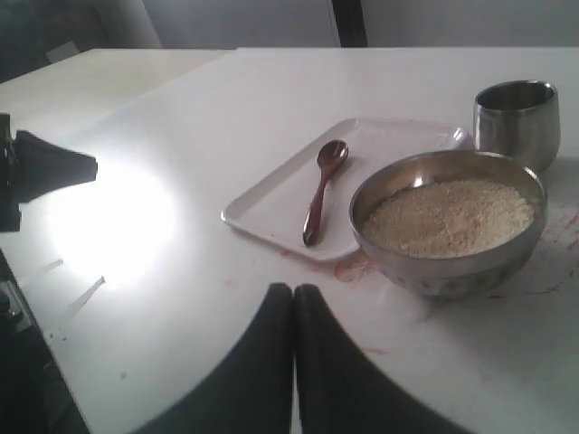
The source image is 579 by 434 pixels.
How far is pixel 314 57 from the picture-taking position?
3.408ft

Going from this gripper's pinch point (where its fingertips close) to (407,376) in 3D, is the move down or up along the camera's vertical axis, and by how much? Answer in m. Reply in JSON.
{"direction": "down", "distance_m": 0.091}

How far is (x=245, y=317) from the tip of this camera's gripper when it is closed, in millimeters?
282

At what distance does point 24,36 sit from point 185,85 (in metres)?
1.652

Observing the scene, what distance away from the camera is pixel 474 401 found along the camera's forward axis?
0.921ft

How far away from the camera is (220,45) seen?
78.32 inches

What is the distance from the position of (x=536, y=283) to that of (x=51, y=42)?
262.4 centimetres

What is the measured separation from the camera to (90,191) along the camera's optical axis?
71.6 centimetres

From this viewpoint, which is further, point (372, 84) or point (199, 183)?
point (372, 84)

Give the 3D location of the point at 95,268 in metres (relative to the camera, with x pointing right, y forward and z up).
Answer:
(-0.224, 0.520, -0.084)

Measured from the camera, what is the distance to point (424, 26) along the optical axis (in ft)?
4.164

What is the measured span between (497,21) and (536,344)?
1039 mm

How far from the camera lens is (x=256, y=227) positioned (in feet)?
1.635

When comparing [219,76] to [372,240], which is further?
[219,76]

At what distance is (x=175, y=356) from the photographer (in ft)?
1.229

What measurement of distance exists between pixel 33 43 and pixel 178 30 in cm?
77.5

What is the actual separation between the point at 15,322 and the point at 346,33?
1271mm

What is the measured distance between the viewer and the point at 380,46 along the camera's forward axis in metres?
1.414

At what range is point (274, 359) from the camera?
7.6 cm

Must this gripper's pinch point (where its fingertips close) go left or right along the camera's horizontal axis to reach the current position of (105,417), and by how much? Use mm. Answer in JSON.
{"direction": "left", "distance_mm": 139}

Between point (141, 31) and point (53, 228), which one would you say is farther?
point (141, 31)

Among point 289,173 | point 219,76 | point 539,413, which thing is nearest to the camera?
point 539,413

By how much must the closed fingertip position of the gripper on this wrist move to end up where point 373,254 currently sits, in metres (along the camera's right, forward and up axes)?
(0.063, 0.207, -0.011)

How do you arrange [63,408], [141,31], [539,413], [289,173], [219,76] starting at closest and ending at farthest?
1. [539,413]
2. [63,408]
3. [289,173]
4. [219,76]
5. [141,31]

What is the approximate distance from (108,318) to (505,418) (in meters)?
0.350

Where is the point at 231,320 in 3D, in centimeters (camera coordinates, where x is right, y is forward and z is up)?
(-5.1, 39.3, -10.9)

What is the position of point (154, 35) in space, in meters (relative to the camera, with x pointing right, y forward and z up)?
(-0.716, 2.391, 0.856)
